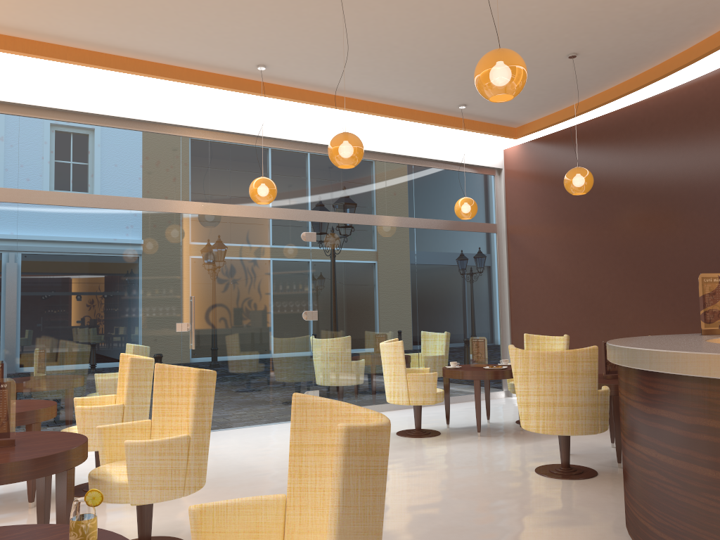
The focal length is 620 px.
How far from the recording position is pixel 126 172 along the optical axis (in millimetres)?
6854

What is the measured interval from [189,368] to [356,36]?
12.4ft

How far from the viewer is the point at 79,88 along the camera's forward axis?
21.6 feet

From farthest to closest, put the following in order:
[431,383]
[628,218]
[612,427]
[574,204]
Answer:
[574,204], [628,218], [431,383], [612,427]

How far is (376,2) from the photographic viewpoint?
17.8 ft

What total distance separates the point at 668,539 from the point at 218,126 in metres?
6.19

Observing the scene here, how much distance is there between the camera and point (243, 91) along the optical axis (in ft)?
23.3

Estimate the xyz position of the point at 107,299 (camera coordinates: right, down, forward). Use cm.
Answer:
(-270, 32, 665)

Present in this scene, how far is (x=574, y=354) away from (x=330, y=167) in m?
4.50

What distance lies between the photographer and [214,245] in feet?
23.9

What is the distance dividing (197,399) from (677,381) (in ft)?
7.73

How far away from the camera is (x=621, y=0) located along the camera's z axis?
549 centimetres

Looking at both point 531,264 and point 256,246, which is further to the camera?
point 531,264

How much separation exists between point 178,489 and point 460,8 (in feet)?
15.0

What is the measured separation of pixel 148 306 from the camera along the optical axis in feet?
22.5

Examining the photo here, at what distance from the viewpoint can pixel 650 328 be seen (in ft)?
24.3

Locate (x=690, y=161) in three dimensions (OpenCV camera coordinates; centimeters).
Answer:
(366, -121, 692)

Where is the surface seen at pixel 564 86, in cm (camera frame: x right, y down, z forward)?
(248, -223, 755)

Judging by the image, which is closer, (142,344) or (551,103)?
(142,344)

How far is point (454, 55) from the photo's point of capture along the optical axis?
259 inches

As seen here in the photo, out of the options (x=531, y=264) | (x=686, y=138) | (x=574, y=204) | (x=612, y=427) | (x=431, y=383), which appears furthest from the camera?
(x=531, y=264)

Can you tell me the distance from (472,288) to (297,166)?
322 cm

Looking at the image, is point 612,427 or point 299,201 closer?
point 612,427
